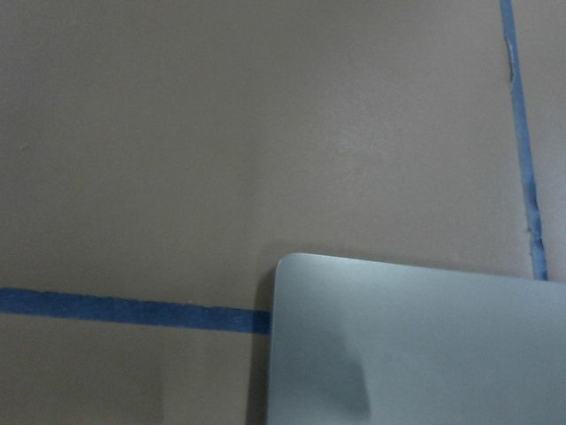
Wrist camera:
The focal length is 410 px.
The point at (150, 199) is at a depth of 18.6cm.
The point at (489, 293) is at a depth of 21.2cm.
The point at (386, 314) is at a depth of 19.4cm.
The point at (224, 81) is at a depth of 21.1cm.
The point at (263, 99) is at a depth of 21.4cm.
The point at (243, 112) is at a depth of 20.9cm.
